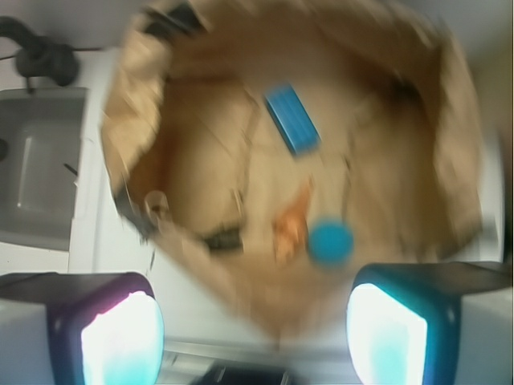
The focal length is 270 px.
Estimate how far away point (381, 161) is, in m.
0.259
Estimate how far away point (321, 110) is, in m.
0.269
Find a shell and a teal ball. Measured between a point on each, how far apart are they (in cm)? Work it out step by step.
Shell: at (290, 226), depth ≈ 23.5 cm
Teal ball: at (331, 242), depth ≈ 22.6 cm
Gap in the image plane ≈ 3.6 cm
Depth gap = 23.5 - 22.6 = 0.9 cm
Distance = √(gap in the image plane² + depth gap²) = √(3.6² + 0.9²) = 3.7 cm
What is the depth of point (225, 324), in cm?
25.2
